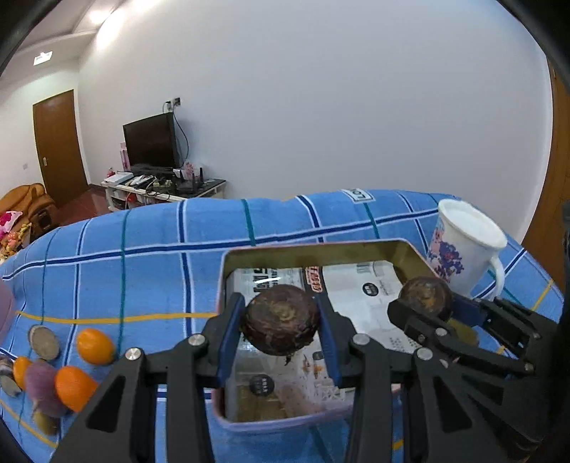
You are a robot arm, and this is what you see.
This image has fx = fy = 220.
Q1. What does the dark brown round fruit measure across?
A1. 1.4 in.

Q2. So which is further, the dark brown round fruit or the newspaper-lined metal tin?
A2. The newspaper-lined metal tin.

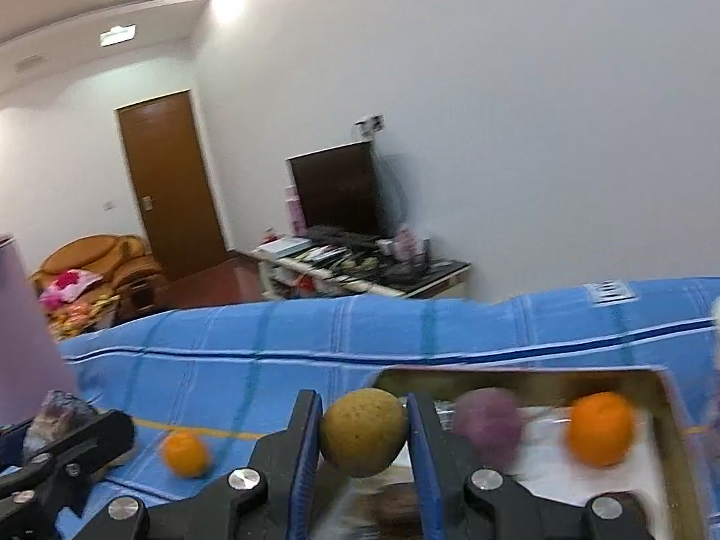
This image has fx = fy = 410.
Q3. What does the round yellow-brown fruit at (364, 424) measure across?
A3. 0.9 in.

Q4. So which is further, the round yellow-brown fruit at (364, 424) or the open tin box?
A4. The open tin box.

